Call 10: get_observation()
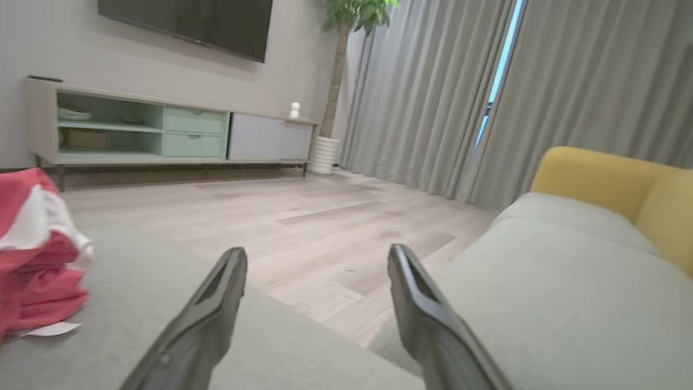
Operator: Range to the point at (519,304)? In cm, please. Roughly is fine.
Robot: Roughly 54 cm
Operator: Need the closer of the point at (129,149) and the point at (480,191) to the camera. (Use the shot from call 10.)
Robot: The point at (129,149)
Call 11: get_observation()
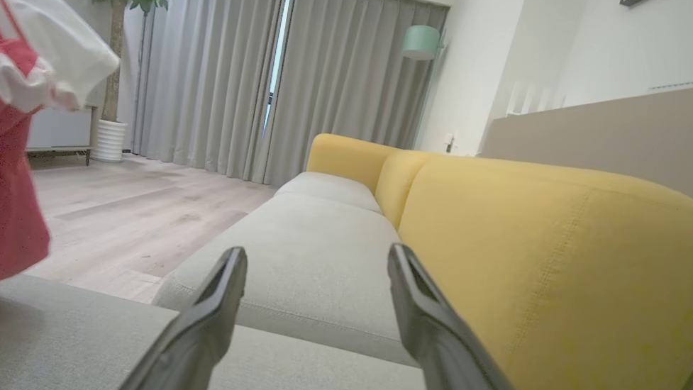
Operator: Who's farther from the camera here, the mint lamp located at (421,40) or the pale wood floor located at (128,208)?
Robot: The mint lamp
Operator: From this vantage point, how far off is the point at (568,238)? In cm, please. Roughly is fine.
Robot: Roughly 53 cm
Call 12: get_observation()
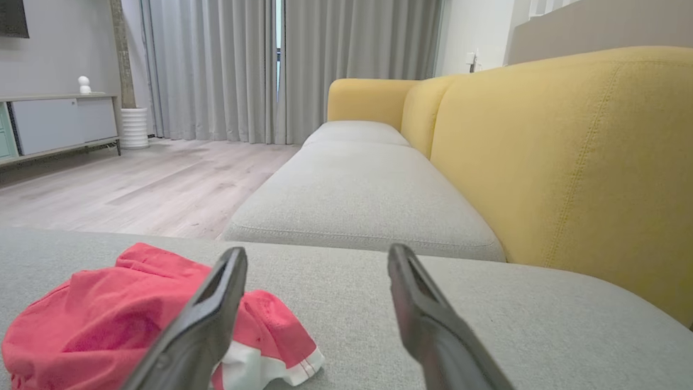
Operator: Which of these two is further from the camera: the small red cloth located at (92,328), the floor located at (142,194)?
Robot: The floor
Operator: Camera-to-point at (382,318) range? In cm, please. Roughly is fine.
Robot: Roughly 33 cm
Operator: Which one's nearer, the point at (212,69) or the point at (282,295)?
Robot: The point at (282,295)
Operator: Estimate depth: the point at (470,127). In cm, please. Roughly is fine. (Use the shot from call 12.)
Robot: Roughly 109 cm
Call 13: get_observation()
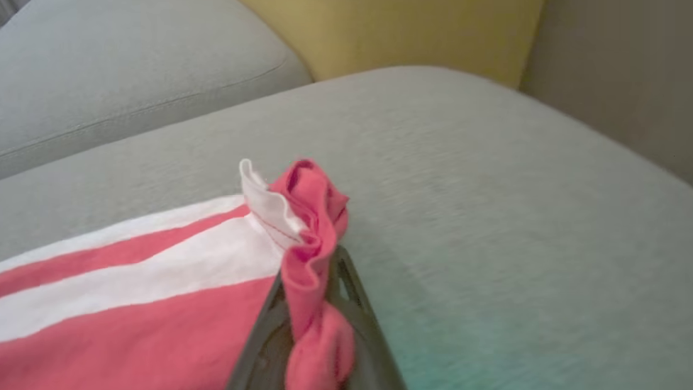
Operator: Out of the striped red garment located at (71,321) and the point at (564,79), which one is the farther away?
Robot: The point at (564,79)
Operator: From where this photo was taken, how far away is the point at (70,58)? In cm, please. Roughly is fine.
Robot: Roughly 45 cm
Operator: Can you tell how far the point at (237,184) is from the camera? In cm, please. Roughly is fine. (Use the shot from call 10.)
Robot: Roughly 243 cm
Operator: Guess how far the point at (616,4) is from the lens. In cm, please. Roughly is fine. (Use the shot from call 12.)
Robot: Roughly 101 cm
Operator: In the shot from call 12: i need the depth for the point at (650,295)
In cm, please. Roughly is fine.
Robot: Roughly 60 cm
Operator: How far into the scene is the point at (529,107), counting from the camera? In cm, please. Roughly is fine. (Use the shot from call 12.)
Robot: Roughly 73 cm
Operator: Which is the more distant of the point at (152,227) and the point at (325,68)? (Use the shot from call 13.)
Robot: The point at (325,68)
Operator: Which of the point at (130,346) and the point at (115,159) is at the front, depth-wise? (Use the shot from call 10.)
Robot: The point at (130,346)
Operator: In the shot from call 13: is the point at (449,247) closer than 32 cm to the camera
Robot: Yes
